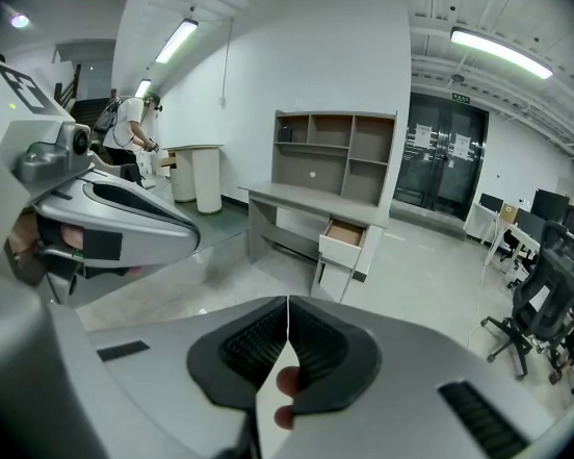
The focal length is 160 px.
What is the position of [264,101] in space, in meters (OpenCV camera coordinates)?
(-0.210, -1.185, 1.193)

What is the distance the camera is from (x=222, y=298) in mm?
1041

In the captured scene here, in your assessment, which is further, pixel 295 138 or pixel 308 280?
pixel 308 280

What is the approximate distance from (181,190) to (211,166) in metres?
0.741

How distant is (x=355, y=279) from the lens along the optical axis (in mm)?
1303

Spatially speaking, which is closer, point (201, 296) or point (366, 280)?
point (201, 296)

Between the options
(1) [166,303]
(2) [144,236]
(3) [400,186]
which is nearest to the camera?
(2) [144,236]

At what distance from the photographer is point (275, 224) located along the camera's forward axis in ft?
4.885

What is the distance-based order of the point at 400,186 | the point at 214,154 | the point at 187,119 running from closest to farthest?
1. the point at 214,154
2. the point at 187,119
3. the point at 400,186

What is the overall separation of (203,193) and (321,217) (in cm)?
133.6

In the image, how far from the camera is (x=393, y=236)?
2068mm

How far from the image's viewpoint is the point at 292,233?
132.2 centimetres

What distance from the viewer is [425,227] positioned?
2.447m

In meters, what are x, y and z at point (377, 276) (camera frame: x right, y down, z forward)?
(0.854, 0.449, 1.340)

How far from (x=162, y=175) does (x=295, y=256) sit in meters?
4.178

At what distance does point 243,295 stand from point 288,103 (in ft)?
5.141

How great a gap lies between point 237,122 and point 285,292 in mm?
1751

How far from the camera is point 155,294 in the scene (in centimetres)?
84.8

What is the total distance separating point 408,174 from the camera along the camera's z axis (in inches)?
108.08

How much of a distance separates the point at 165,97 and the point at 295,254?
429.1 cm

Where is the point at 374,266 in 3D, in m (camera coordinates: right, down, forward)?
(0.889, 0.388, 1.462)

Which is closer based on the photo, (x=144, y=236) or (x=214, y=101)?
(x=144, y=236)

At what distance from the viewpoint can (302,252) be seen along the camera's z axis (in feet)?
3.825
